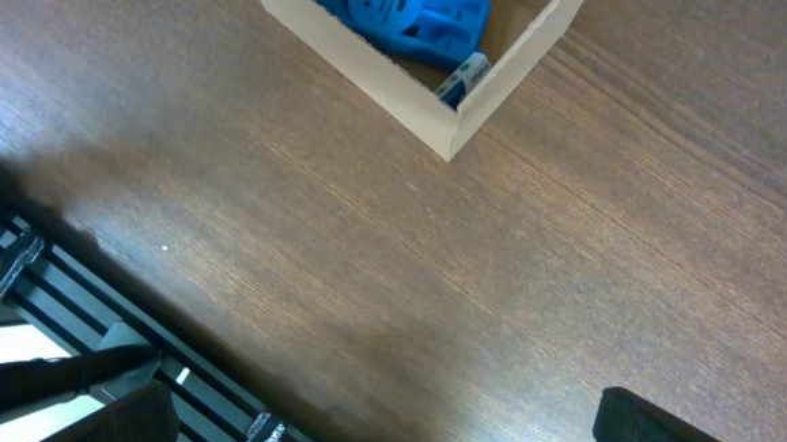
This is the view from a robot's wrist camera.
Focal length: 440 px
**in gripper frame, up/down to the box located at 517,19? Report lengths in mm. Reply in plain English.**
To line the gripper up with the box located at 517,19 in its own frame, it must move 87 mm up.

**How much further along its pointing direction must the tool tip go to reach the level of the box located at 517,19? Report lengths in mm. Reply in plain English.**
Counting only the direction the gripper points, the box located at 517,19 is ahead of the jaw tips by 305 mm.

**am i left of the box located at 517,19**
Yes.

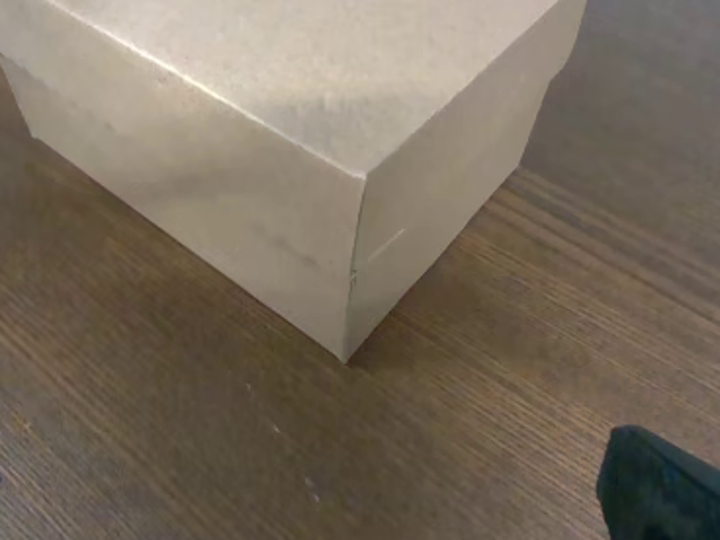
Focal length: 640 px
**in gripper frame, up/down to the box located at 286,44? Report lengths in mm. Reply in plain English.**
To line the gripper up with the box located at 286,44 in its own frame, it must move 40 mm up.

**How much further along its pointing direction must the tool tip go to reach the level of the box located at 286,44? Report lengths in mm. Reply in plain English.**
Counting only the direction the gripper points, the box located at 286,44 is ahead of the jaw tips by 121 mm.

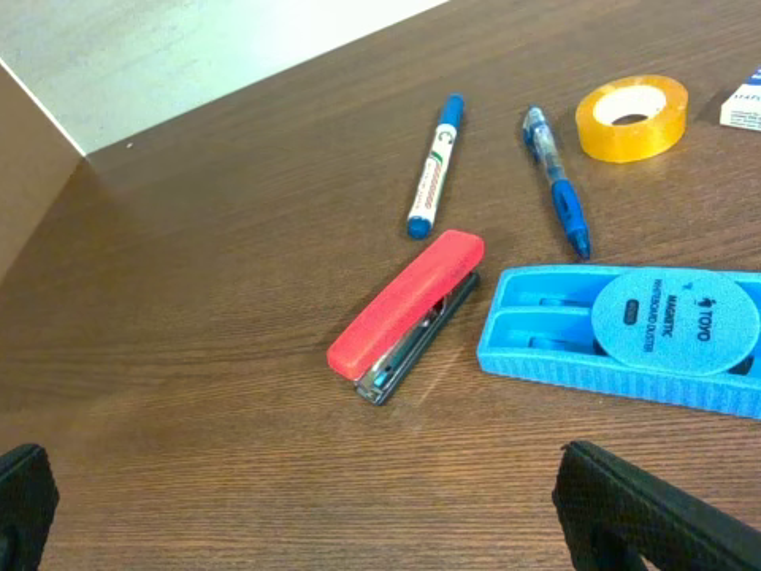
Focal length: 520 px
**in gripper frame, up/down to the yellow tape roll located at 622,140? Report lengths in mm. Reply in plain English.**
To line the gripper up with the yellow tape roll located at 622,140 in its own frame, it must move 20 mm up.

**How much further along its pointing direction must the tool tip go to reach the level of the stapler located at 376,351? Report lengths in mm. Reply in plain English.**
Counting only the direction the gripper points, the stapler located at 376,351 is ahead of the jaw tips by 132 mm.

